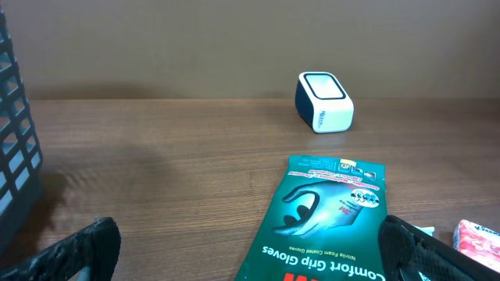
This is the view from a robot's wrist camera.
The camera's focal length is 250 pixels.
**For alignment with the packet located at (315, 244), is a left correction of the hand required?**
no

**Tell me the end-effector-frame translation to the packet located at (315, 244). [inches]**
right 2.6 inches / down 5.3 inches / forward 4.5 inches

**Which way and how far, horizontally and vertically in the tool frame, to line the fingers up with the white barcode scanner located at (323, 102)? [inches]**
right 5.4 inches / down 2.9 inches

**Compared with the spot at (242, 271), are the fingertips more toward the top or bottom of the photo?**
top

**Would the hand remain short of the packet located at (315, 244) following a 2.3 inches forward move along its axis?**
yes

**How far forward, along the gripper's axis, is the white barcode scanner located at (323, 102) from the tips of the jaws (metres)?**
0.392 metres

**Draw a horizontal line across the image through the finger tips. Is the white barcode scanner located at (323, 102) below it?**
no

